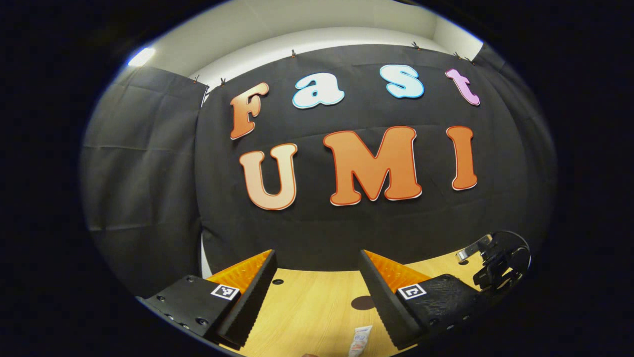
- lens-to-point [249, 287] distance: 7.2 cm.
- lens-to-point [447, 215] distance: 50.3 cm.
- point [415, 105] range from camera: 51.4 cm.
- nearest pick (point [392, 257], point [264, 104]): Point [392, 257].
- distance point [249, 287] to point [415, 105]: 76.6 cm.
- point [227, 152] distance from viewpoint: 76.6 cm.
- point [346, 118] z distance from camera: 59.4 cm.
